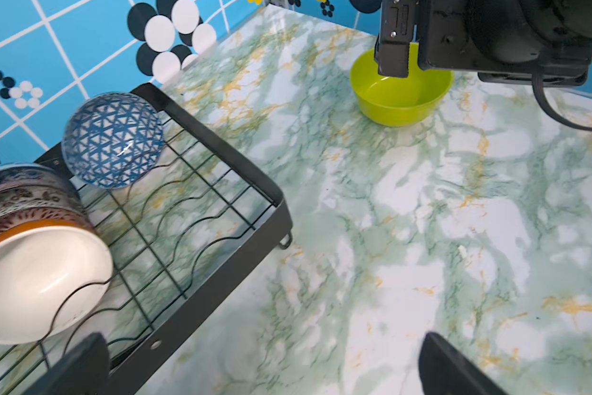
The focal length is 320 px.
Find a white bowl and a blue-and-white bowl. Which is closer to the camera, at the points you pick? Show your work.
White bowl: at (31, 286), depth ≈ 32.3 cm
Blue-and-white bowl: at (113, 140), depth ≈ 39.9 cm
Compare the depths: 32.3 < 39.9
Closer to the camera: white bowl
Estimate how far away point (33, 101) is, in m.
0.458
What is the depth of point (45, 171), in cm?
34.2
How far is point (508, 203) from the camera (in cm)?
31.4
